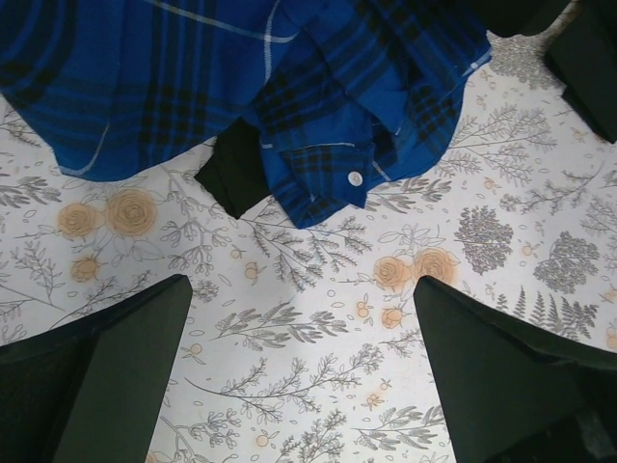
Point column 95, row 72 further away than point column 21, row 372?
Answer:
yes
Guess how far point column 438, row 83 is from the lens. Use centimetres.
Answer:
roughly 20.4 centimeters
If you measured from the camera, how much farther would point column 442, row 155 be than point column 449, row 394 (centimetres)?
Answer:
roughly 20.4 centimeters
Compute the depth of point column 24, row 271 in camera coordinates. Use centimetres.
Answer:
roughly 28.2 centimeters
depth of point column 305, row 183
Use centimetres.
Answer:
roughly 30.0 centimeters
how far is it point column 442, row 155 to point column 305, row 183
Use centimetres.
Answer:
roughly 12.2 centimeters
